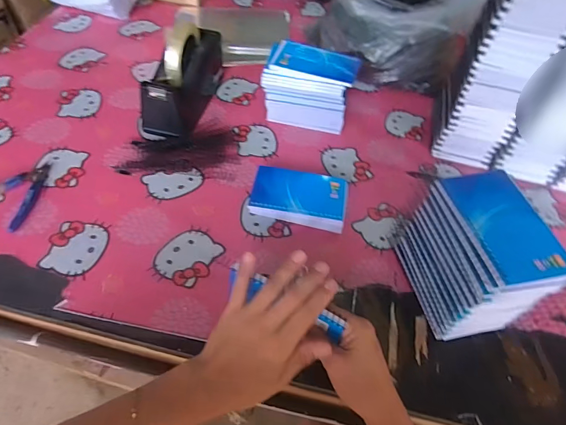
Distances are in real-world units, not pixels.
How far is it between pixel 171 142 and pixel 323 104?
0.261 meters

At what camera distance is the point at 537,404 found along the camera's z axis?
16.93 inches

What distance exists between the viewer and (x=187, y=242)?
1.715ft

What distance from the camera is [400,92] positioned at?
77.3 cm

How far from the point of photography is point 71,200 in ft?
1.817

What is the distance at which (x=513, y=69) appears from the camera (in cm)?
52.6

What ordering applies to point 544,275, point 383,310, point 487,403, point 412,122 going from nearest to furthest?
point 544,275 < point 487,403 < point 383,310 < point 412,122

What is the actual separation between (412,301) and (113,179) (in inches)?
18.13

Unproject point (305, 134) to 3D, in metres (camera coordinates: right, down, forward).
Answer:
(0.039, -0.138, 0.685)

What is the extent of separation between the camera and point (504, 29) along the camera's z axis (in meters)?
0.493

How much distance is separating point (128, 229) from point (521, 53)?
1.887 feet

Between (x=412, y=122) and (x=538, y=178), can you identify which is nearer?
(x=538, y=178)

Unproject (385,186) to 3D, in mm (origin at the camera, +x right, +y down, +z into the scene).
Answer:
(164, -42, 619)

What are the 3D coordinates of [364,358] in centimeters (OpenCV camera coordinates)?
(7.7, 14.0, 37.0)

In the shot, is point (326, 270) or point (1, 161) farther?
point (1, 161)

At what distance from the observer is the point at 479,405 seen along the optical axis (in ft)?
1.367

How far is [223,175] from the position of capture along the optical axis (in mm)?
606

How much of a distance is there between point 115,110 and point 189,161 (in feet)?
0.644

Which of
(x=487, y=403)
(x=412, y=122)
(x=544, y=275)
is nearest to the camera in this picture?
(x=544, y=275)

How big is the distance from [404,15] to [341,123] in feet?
0.648

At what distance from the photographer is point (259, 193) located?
54.6cm

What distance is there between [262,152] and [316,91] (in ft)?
0.437

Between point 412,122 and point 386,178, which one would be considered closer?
point 386,178
